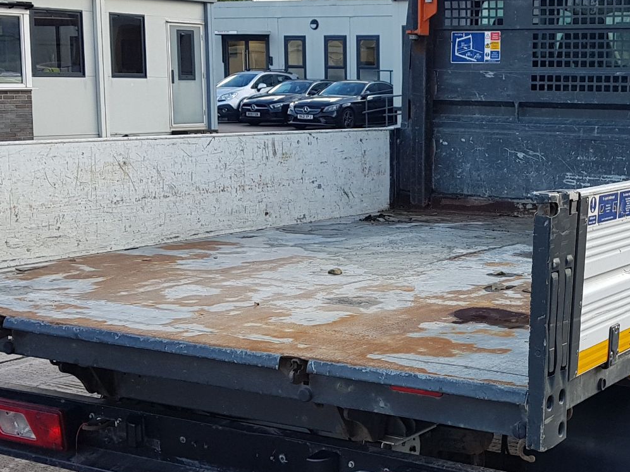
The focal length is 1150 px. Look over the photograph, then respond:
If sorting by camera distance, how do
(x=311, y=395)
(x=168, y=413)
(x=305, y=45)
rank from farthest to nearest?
(x=305, y=45)
(x=168, y=413)
(x=311, y=395)

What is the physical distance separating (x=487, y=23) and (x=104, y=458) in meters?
3.85

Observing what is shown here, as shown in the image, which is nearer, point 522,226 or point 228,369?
point 228,369

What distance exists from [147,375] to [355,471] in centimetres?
72

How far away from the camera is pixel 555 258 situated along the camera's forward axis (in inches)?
109

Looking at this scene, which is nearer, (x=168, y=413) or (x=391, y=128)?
(x=168, y=413)

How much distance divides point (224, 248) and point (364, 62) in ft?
124

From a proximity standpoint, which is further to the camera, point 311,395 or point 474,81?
point 474,81

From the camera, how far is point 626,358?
3.16 metres

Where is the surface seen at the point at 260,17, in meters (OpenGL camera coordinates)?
(-2.12, 8.58, -45.38)

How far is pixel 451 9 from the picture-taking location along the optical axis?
6905mm

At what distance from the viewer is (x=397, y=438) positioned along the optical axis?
3.49 m

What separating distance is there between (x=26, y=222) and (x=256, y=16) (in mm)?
41628

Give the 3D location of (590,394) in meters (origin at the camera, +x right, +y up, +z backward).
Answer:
(0.74, -0.43, -3.02)

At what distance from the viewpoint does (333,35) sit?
143 feet

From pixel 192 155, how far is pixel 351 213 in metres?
1.44

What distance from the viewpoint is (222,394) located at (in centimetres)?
375

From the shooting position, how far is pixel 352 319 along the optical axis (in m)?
3.86

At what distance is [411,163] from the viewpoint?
717cm

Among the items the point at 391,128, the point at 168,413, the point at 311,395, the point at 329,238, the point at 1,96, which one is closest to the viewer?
the point at 311,395

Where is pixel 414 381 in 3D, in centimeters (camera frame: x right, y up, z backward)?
(26, -39, -302)

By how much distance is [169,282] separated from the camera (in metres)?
4.54

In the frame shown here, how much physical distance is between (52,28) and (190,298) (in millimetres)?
19984
